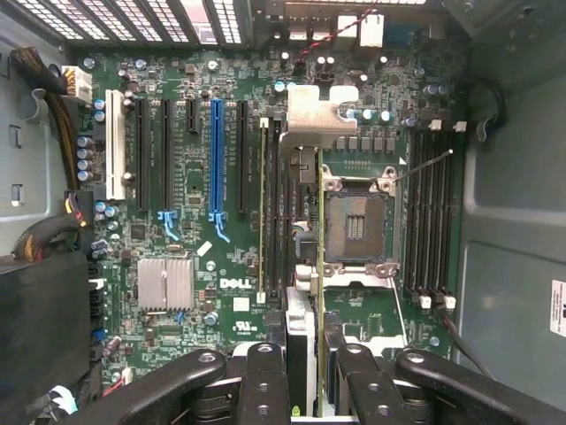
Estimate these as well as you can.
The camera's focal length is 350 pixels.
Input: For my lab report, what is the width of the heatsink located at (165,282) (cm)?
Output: Around 4.5 centimetres.
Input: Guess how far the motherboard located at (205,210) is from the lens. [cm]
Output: Around 29.2 centimetres.
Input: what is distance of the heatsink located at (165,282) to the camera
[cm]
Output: Around 28.8 centimetres.
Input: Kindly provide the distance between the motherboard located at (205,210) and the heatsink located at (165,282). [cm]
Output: Around 6.8 centimetres.
